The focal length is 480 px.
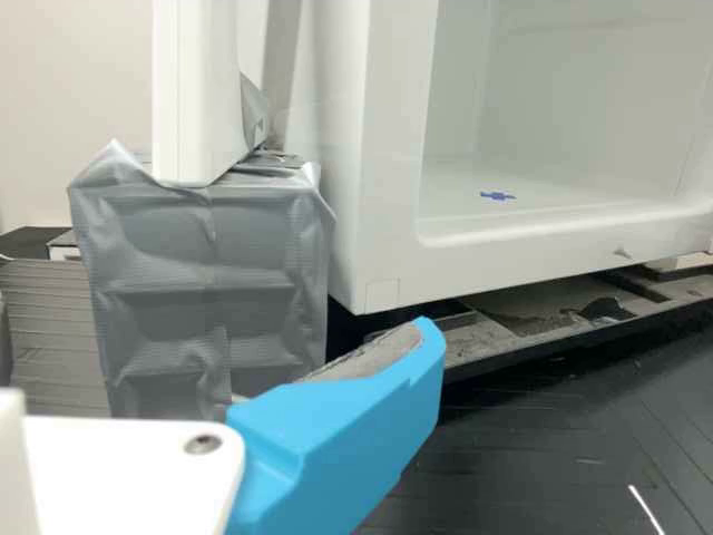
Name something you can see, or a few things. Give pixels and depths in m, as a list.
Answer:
- incubator (390,269): 0.236 m

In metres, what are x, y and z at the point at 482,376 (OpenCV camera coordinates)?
(0.066, 0.059, 0.263)

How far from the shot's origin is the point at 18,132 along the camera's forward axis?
27.72 inches

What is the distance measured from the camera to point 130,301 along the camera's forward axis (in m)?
0.183

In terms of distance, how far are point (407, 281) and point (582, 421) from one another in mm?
105

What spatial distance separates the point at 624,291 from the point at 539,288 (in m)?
0.069

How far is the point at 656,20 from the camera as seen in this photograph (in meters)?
0.387

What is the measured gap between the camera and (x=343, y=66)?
0.210 meters

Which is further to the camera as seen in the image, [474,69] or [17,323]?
[474,69]

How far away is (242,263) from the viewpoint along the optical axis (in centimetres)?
18.7

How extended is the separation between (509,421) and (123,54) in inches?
28.53

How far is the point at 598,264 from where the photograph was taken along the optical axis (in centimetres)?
31.8

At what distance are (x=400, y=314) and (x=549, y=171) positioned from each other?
12.18 inches

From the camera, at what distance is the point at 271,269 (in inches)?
7.48

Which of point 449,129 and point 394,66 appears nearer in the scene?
point 394,66

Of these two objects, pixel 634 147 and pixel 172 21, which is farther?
pixel 634 147

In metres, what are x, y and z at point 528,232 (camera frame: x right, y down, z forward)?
(0.096, -0.020, 0.278)

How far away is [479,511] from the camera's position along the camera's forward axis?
18.1 cm
